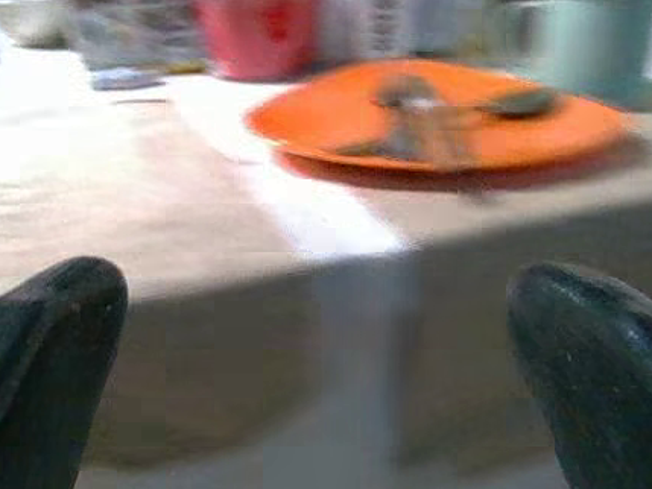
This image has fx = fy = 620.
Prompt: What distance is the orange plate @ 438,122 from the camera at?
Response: 38.3cm

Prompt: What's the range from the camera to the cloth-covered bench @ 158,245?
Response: 27.5cm

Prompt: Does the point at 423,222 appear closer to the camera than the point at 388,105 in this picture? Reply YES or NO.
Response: YES

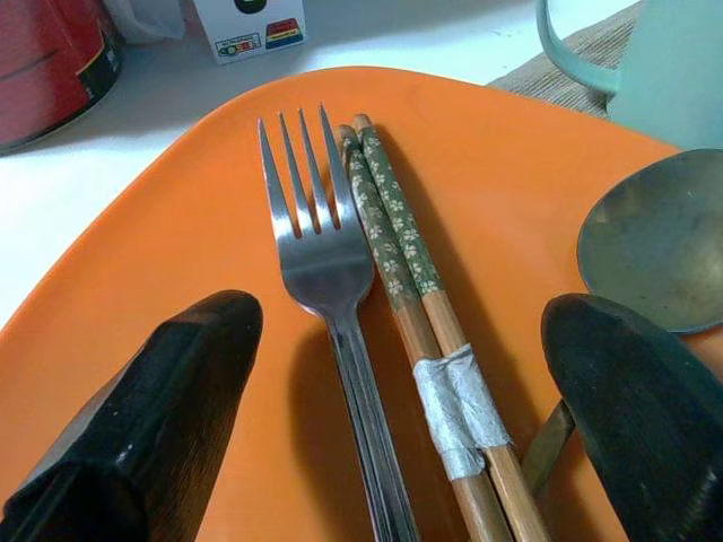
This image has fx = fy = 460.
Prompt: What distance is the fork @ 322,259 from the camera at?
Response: 12.4cm

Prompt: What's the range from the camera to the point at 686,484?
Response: 6.0cm

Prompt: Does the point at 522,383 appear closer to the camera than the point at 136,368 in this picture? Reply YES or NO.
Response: NO

